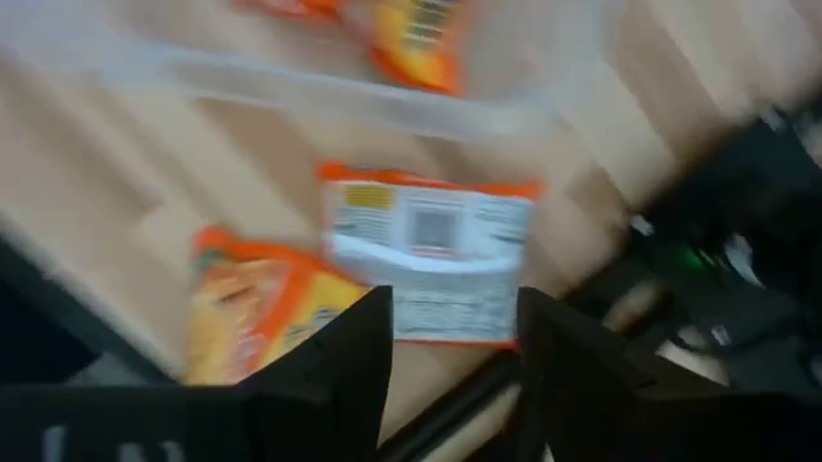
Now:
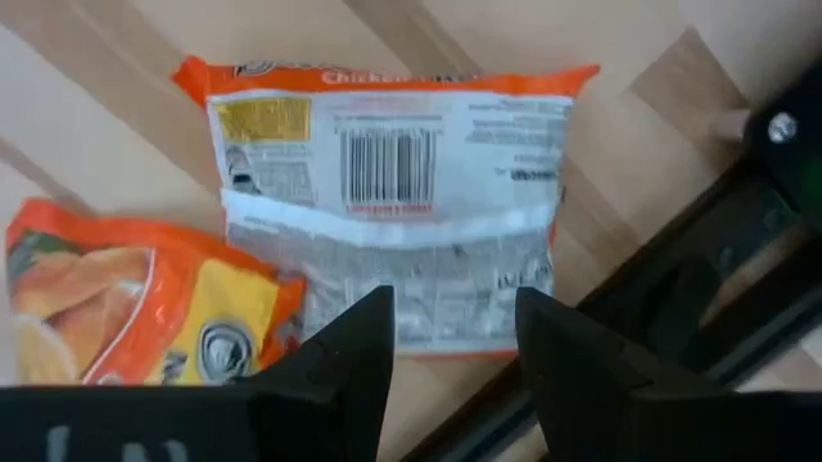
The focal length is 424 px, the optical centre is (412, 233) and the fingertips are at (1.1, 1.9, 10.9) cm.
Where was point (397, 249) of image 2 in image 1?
[432, 274]
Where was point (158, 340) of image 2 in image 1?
[282, 320]
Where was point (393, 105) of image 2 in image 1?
[438, 196]
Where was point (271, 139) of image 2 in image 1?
[369, 207]
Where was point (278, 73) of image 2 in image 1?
[378, 173]
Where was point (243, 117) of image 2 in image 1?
[355, 194]
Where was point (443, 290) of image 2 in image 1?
[454, 302]
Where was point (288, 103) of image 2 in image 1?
[381, 189]
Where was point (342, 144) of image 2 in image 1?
[408, 214]
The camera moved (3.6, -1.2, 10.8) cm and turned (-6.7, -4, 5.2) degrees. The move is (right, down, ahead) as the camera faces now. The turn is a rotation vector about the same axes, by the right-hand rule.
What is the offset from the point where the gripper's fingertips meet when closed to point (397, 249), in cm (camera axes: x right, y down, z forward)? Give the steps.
Same point in image 1: (432, 274)
Lens distortion: small
Corrected for the turn = (432, 274) rotated by (6.7, 4, -5.2) degrees = (463, 221)
Parallax in x = 463 - 397 = 66 px
Pixels from centre = 463 - 412 = 51 px
Depth = (focal length * move right - pixels from centre * move ahead) / parallax = (424 * 3.6 - 51 * 10.8) / 66 = (1526.4 - 550.8) / 66 = 975.6 / 66 = 14.8 cm
Right of the camera = (x - centre x) * depth / focal length = (397 - 412) * 14.8 / 424 = -0.5 cm
Down from the camera = (y - centre y) * depth / focal length = (249 - 233) * 14.8 / 424 = 0.6 cm
From the fingertips = (right, down, depth) - fingertips = (-0.5, 0.6, 14.8) - (1.1, 1.9, 10.9) = (-1.6, -1.3, 3.9) cm
Would the fingertips close on that exact spot? no
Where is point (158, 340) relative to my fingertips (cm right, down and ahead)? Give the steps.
Same point in image 1: (282, 320)
Lens distortion: small
Corrected for the turn = (282, 320) rotated by (6.7, 4, -5.2) degrees = (322, 278)
Parallax in x = 322 - 158 = 164 px
Pixels from centre = 322 - 412 = -90 px
Depth = (focal length * move right - pixels from centre * move ahead) / parallax = (424 * 3.6 - (-90) * 10.8) / 164 = (1526.4 - (-972)) / 164 = 2498.4 / 164 = 15.2 cm
Right of the camera = (x - centre x) * depth / focal length = (158 - 412) * 15.2 / 424 = -9.1 cm
Down from the camera = (y - centre y) * depth / focal length = (340 - 233) * 15.2 / 424 = 3.8 cm
From the fingertips = (right, down, depth) - fingertips = (-9.1, 3.8, 15.2) - (1.1, 1.9, 10.9) = (-10.2, 1.9, 4.3) cm
Would the fingertips close on that exact spot? no
